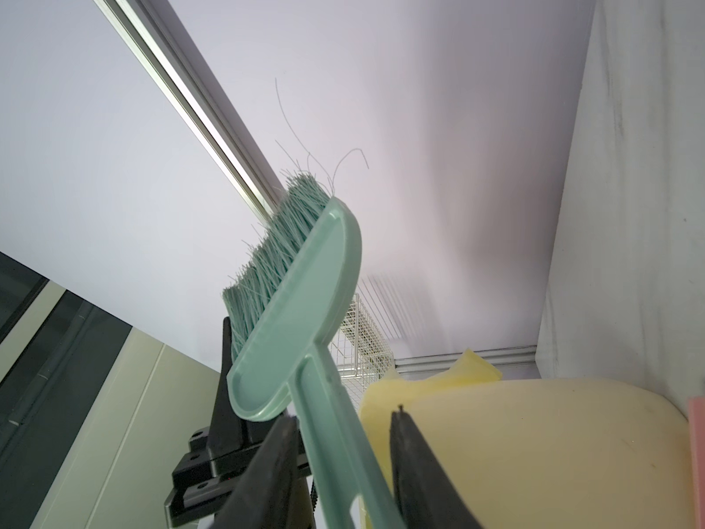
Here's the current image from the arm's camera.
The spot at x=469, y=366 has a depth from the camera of 40.0 cm.
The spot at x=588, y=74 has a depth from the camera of 27.0 cm.
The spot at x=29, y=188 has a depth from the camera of 43.9 cm.
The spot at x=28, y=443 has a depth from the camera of 138.3 cm.
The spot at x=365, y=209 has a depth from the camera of 44.8 cm.
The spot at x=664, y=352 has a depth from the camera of 25.7 cm.
